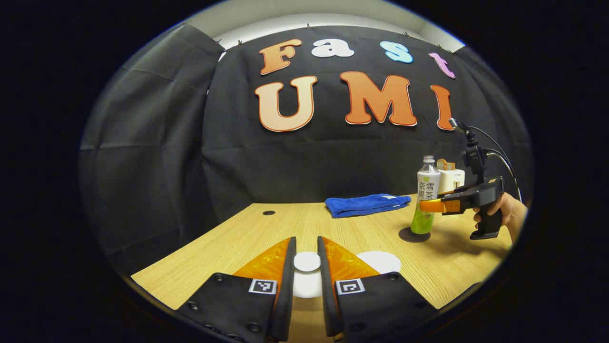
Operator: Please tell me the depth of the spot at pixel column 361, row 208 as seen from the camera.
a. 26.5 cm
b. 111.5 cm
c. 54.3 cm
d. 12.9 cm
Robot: c.
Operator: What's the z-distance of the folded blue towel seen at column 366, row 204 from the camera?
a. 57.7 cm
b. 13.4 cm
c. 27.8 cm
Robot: a.
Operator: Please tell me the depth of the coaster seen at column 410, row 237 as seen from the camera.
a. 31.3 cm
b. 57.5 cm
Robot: a.
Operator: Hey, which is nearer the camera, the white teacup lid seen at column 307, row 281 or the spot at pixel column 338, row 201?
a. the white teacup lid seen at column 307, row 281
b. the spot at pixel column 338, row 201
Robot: a.
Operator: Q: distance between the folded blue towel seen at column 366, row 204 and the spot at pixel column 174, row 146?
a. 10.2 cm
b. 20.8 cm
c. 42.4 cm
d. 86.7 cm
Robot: d.
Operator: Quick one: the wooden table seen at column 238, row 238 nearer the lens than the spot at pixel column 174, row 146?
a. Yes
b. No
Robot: a.
